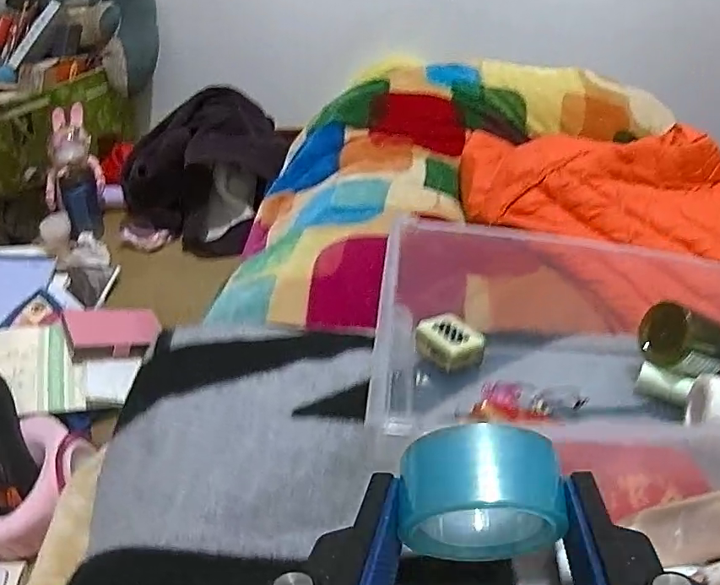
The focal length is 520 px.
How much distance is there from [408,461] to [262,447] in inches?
5.37

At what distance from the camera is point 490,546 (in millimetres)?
109

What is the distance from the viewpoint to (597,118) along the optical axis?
833 millimetres

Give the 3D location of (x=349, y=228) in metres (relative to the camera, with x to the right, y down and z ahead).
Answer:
(-0.013, -0.074, 0.602)

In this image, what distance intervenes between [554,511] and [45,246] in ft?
3.282

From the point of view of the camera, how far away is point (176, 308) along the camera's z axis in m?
0.786

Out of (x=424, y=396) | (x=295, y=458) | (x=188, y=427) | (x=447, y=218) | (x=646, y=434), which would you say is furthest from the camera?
(x=447, y=218)

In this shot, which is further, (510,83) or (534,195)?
(510,83)

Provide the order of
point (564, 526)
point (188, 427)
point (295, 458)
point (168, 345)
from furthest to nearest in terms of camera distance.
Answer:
1. point (168, 345)
2. point (188, 427)
3. point (295, 458)
4. point (564, 526)

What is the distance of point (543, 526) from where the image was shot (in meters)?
0.099

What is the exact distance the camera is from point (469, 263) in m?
0.291

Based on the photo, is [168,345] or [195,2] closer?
[168,345]

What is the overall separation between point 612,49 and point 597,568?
1828mm

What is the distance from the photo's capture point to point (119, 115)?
5.120ft

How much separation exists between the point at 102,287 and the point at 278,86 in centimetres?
112.9

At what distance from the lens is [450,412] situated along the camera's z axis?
10.25 inches

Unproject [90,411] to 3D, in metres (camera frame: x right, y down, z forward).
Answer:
(-0.352, 0.134, 0.587)

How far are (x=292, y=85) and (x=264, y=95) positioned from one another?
0.105 meters

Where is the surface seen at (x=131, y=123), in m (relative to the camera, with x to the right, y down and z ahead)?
(-0.851, -0.614, 1.686)

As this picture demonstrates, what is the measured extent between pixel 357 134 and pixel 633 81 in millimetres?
1267

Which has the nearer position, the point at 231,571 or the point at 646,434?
the point at 646,434

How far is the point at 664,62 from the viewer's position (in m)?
1.454

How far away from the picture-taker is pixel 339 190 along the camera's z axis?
0.715 meters
